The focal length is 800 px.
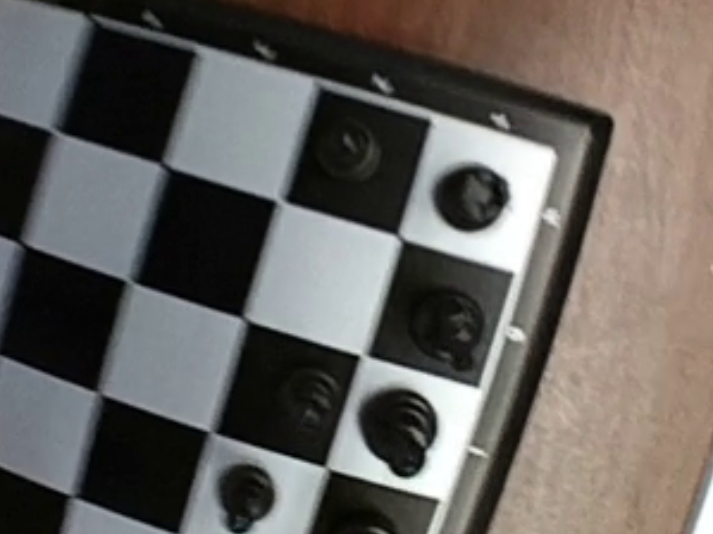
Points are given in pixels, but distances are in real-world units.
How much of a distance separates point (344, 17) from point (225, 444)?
11.9cm

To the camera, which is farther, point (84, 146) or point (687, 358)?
point (687, 358)

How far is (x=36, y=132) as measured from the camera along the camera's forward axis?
0.199 m

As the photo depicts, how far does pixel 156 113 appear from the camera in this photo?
19.9 cm

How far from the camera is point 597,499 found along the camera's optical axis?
0.223m

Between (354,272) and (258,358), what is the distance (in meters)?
0.033

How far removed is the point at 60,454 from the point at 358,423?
0.265ft

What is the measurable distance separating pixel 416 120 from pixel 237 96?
4.6 cm

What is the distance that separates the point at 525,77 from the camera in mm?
215

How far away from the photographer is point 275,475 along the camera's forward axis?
205mm

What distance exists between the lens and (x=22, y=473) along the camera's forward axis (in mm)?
205

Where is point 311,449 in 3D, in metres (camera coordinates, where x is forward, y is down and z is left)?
(0.204, 0.047, 0.011)

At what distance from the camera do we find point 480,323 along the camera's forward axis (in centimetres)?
20.0

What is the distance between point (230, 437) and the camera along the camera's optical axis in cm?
20.4

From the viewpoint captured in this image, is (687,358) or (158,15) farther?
(687,358)

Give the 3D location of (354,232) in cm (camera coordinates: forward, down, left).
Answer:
(20.1, -0.9, 0.1)

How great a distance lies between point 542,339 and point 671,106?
7.8 cm

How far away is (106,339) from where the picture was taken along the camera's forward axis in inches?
7.98

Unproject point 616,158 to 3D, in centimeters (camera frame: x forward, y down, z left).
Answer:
(21.7, -2.9, -7.3)

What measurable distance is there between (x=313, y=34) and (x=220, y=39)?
0.079 feet
